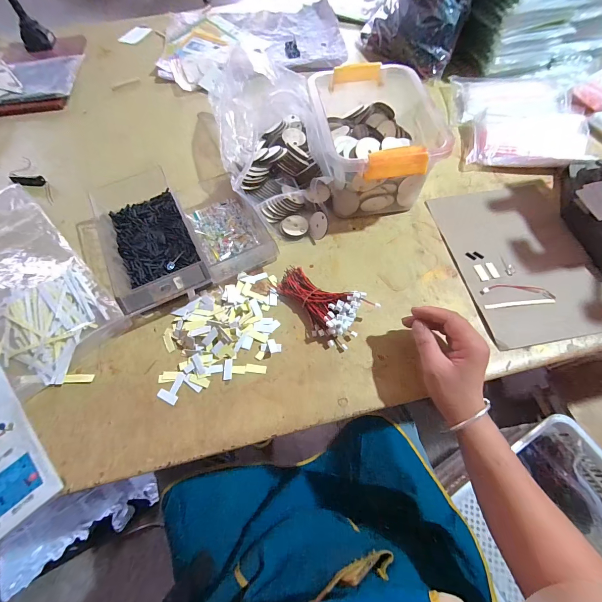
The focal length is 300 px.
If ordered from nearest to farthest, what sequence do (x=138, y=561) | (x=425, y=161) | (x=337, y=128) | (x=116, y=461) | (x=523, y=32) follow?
(x=116, y=461) → (x=425, y=161) → (x=337, y=128) → (x=523, y=32) → (x=138, y=561)

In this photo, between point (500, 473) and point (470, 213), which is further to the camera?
point (470, 213)

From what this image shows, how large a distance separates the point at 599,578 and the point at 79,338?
25.58 inches

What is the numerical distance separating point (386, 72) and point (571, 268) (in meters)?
0.442

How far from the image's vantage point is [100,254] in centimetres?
50.6

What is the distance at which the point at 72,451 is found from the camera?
0.367 metres

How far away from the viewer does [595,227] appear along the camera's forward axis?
0.469 metres

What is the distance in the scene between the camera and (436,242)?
0.498 m

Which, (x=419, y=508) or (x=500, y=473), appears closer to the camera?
(x=500, y=473)

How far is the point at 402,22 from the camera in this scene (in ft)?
2.305

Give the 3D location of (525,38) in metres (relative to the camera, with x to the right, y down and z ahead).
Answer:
(0.478, -0.558, 0.648)

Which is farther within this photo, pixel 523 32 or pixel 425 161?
pixel 523 32

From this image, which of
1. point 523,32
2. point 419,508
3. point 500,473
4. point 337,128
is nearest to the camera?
point 500,473

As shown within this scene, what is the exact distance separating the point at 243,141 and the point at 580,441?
3.399 ft

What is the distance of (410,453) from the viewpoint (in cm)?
53.9

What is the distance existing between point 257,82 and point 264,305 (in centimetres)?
37.8

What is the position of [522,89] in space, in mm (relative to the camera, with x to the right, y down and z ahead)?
(503, -479, 690)

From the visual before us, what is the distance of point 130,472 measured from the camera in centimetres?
35.9

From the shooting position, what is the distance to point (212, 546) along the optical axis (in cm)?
46.9

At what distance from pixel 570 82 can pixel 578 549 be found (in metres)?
0.896

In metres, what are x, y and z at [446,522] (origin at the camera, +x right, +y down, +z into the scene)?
(0.220, 0.334, 0.460)

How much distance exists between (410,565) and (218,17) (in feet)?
4.294

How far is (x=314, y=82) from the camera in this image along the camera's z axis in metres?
0.510
